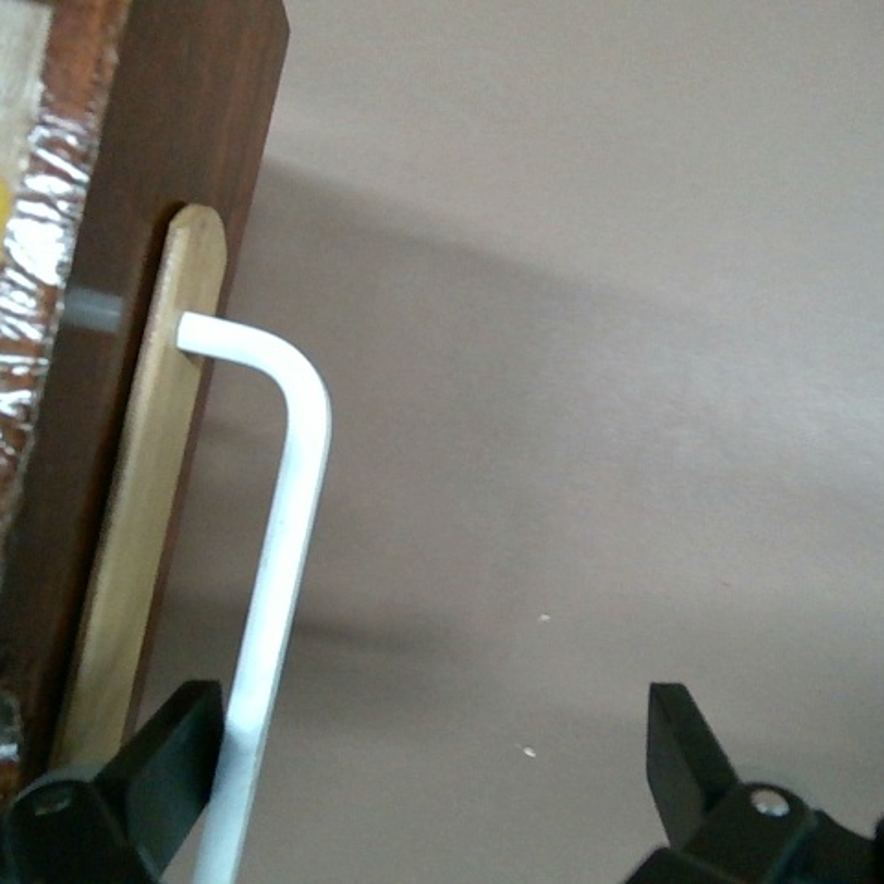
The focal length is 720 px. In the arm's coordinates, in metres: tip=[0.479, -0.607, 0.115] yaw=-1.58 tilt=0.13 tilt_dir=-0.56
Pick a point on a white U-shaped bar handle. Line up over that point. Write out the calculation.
White U-shaped bar handle: at (205, 336)
Where the gripper would land: (437, 612)
Gap right in the image ~ -0.044 m
Gap up in the image ~ 0.086 m
Image right, in the arm's axes = (cos(yaw), sin(yaw)) = (cos(-1.58), sin(-1.58)) = (-0.009, -1.000)
Image up, in the arm's axes = (-sin(yaw), cos(yaw)) = (1.000, -0.009)
Move = gap right * image right + gap up * image up = -0.044 * (-0.009, -1.000) + 0.086 * (1.000, -0.009) = (0.086, 0.043) m
New position = tip + move = (0.479, -0.607) + (0.086, 0.043) = (0.565, -0.564) m
Length of the move = sqrt(0.086**2 + 0.043**2) = 0.096 m
Lined up already (within 0.02 m)? 0.096 >= 0.02, so no
